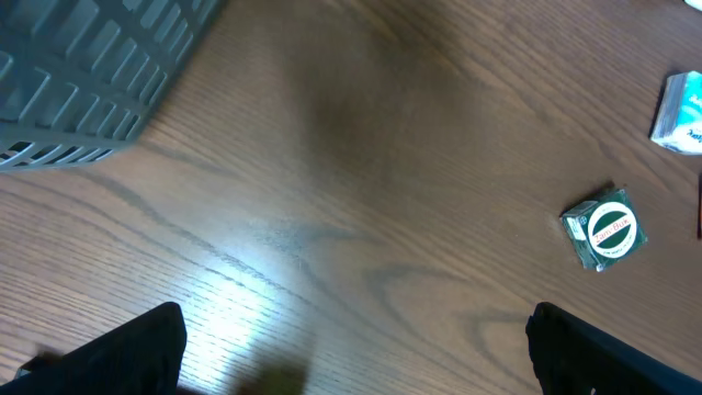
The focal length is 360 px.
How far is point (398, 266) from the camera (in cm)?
34.5
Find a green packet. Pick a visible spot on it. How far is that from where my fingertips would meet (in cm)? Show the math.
Where the fingertips would meet: at (350, 324), depth ≈ 9.5 cm
Green packet: at (600, 223), depth ≈ 35.0 cm
Forward = object depth − fingertip depth = 35.0 − 9.5 = 25.5 cm
Right of the fingertips ≈ 24.6 cm
Down from the fingertips ≈ -0.9 cm
Total distance = √(forward² + right² + down²) = √(25.5² + 24.6² + (-0.9)²) = 35.4 cm
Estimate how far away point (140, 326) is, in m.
0.081
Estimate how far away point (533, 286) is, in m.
0.367
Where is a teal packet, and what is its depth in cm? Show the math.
Location: (676, 135)
Opposite edges: (676, 76), (676, 151)
Apparent size = 151 − 76 = 75 px
Physical size ≈ 8.0 cm
Depth = focal length × physical size / apparent size = 360 × 8.0 / 75 = 38.4 cm
